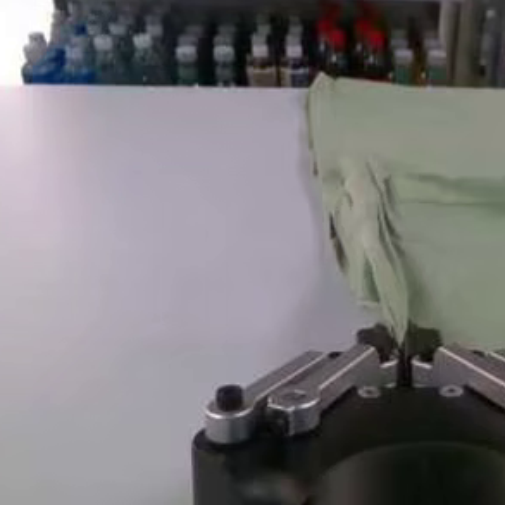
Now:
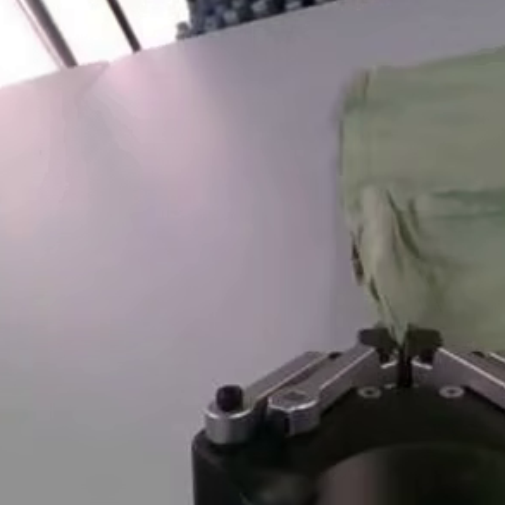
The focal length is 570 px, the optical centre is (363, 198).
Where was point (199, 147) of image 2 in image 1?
out of view
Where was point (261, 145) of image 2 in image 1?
[33, 397]
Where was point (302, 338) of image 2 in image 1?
out of view
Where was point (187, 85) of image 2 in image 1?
out of view
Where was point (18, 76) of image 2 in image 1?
out of view
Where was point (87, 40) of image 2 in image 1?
out of view
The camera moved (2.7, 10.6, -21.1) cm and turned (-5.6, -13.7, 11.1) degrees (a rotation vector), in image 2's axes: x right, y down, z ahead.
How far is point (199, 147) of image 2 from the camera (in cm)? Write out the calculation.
In image 1: out of view, so can't triangulate
Depth by eye: about 45.9 cm
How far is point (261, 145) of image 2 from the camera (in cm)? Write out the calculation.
In image 1: (33, 397)
Lens distortion: small
Corrected for the turn = (33, 397) rotated by (5.6, 13.7, -11.1) degrees = (234, 362)
Parallax in y = 362 - 145 = 217 px
Pixels from centre = 362 - 198 = 164 px
Depth = (focal length * move down - pixels from centre * move ahead) / parallax = (570 * 10.6 - 164 * (-21.1)) / 217 = (6042 - (-3460.4)) / 217 = 9502.4 / 217 = 43.8 cm
